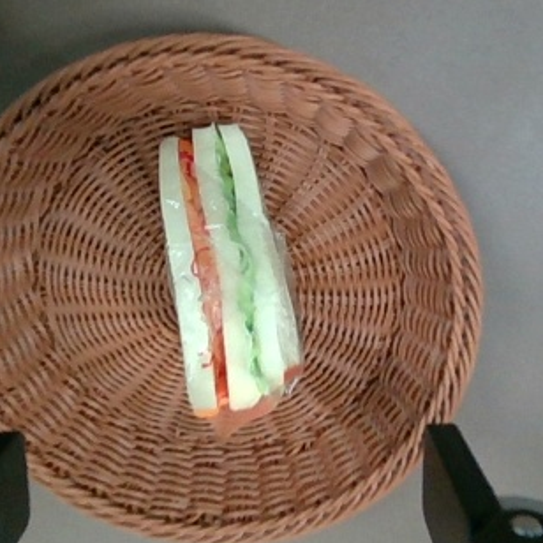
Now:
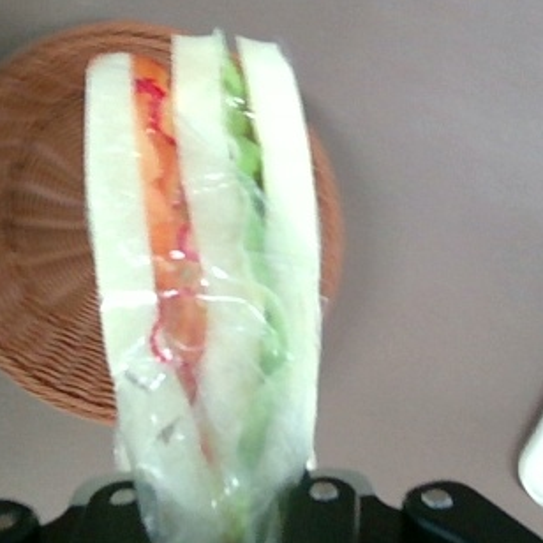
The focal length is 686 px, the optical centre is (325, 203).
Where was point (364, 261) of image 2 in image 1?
[474, 368]
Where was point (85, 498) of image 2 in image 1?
on the gripper
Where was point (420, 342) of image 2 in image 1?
[519, 469]
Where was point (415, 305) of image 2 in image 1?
[523, 427]
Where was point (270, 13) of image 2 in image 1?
[423, 47]
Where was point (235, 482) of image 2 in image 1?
moved
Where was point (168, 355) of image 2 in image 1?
moved
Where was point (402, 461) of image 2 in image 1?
out of view
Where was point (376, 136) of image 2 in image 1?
[522, 222]
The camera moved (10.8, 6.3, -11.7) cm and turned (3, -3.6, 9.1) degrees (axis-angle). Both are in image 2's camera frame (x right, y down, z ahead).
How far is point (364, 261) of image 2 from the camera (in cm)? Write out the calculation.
Match in image 1: (474, 368)
Lens distortion: small
Without the rotation = (474, 368) rotated by (-3, 3.6, -9.1) degrees = (550, 379)
Parallax in x = 550 - 364 = 186 px
Pixels from centre = 550 - 325 = 225 px
Depth = (focal length · move right - pixels from centre · move ahead) / parallax = (686 · 10.8 - 225 · (-11.7)) / 186 = (7408.8 - (-2632.5)) / 186 = 10041.3 / 186 = 54.0 cm
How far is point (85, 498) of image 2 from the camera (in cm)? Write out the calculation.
Match in image 1: it moves with the camera, so can't triangulate
Depth by eye ≈ 11.5 cm
